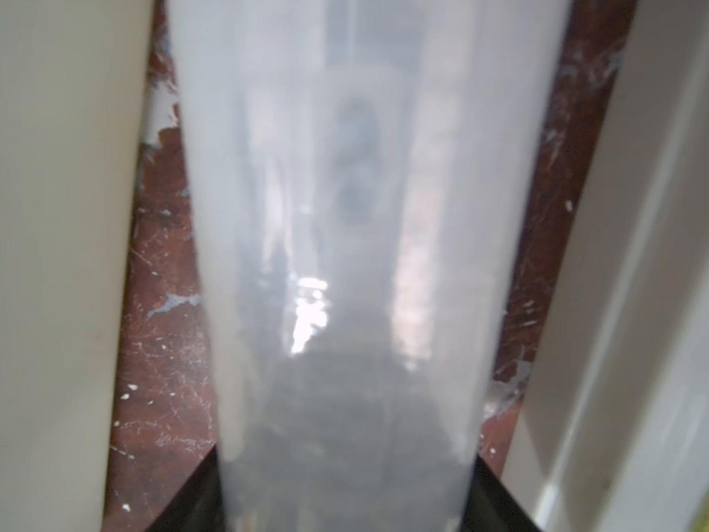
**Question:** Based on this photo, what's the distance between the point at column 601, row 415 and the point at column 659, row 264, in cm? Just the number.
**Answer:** 3.8

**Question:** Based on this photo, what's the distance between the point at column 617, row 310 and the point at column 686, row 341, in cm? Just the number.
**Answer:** 1.4

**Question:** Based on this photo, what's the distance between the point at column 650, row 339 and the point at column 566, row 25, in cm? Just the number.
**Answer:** 7.4

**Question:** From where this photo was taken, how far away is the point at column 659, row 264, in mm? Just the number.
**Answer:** 73

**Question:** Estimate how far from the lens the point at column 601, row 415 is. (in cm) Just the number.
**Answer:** 8.2

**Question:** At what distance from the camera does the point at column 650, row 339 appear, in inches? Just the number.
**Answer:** 2.9

